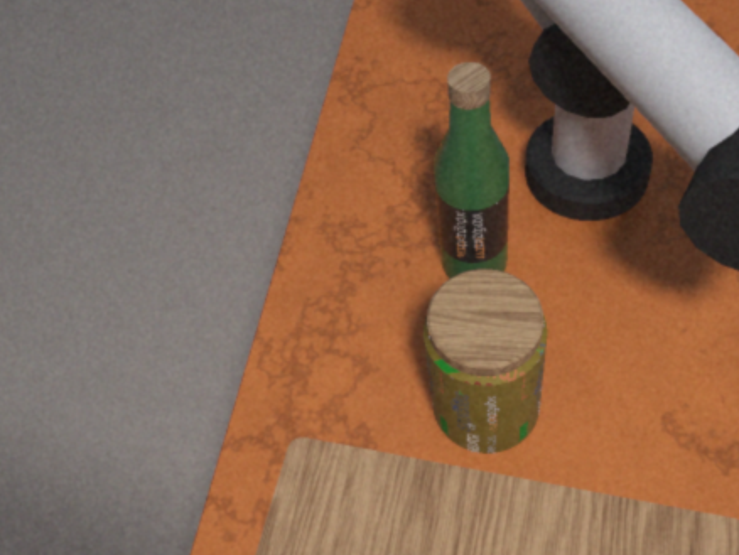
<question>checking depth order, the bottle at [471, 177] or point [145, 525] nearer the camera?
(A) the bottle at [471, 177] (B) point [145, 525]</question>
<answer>A</answer>
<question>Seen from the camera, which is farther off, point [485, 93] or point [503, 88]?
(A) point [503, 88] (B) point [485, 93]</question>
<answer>A</answer>
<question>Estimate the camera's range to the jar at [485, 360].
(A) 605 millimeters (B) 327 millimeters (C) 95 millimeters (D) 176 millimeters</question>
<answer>A</answer>
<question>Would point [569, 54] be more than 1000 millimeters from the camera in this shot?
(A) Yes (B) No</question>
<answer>B</answer>
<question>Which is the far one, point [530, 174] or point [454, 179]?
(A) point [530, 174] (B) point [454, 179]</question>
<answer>A</answer>
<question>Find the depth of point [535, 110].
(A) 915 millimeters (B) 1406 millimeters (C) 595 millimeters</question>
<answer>A</answer>
